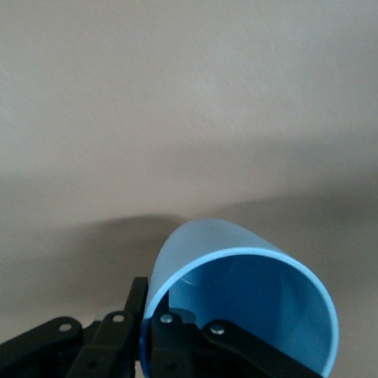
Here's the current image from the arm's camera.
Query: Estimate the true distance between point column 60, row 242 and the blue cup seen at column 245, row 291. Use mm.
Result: Roughly 143 mm.
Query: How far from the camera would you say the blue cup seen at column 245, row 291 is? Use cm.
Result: Roughly 20.5 cm.
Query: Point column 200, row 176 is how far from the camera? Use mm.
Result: Roughly 245 mm.
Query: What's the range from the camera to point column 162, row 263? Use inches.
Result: Roughly 6.1 in.
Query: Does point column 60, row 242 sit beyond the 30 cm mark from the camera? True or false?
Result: False.
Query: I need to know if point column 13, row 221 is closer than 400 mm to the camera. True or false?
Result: True.
